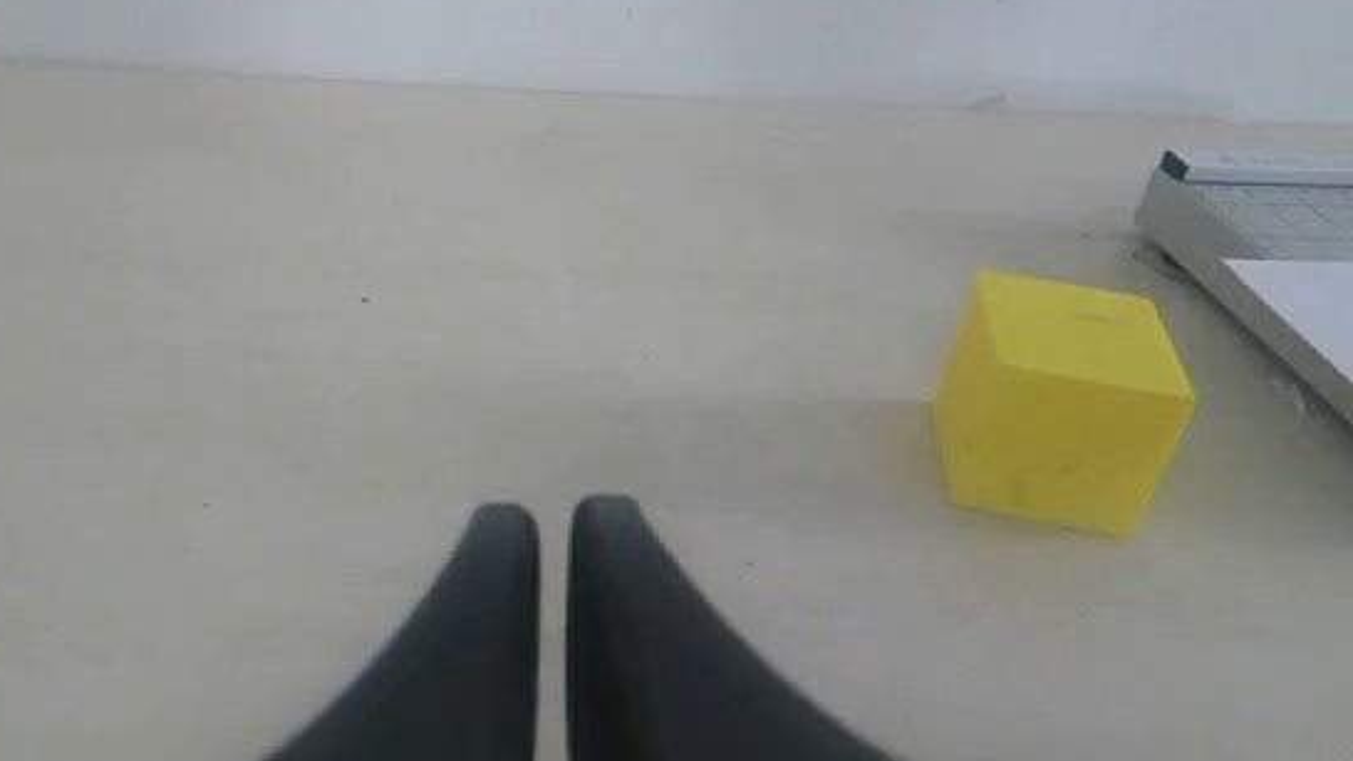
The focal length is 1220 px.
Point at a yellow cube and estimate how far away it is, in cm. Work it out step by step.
Position in the image: (1059, 400)
Edges: (939, 379), (1185, 428)
Size in the image = √((1185 − 939)² + (428 − 379)²) = 251 px
Actual size ≈ 8.5 cm
Distance = focal length × actual size / size in the image = 1220 × 8.5 / 251 = 41.3 cm
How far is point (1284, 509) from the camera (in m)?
0.446
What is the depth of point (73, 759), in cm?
29.9
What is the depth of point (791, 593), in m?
0.376
